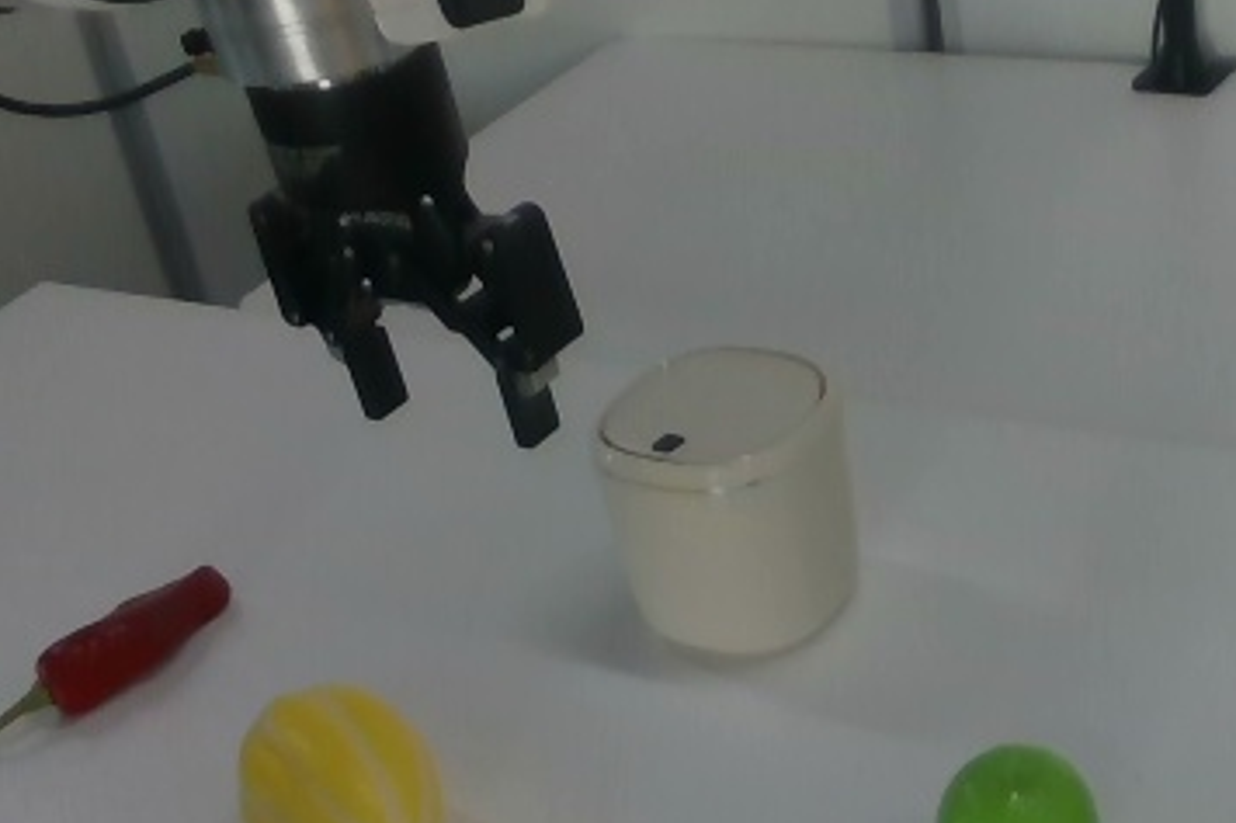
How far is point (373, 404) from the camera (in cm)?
91.2
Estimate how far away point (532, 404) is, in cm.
85.8
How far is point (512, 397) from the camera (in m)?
0.856
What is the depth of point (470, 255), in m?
0.845
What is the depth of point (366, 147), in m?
0.795
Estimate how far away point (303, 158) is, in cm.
79.9
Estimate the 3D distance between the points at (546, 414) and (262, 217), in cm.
14.4
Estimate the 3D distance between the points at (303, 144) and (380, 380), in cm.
14.4
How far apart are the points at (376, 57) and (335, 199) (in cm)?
5.7
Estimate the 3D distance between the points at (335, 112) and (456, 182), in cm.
5.7
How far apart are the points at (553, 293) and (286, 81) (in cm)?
12.8
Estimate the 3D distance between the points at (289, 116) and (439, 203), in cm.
6.4
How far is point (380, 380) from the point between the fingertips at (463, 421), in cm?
4.5
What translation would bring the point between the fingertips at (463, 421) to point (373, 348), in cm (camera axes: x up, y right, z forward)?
3.2, -4.0, 0.6
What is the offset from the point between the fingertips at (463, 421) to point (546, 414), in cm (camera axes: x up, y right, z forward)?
0.1, 4.1, -3.3
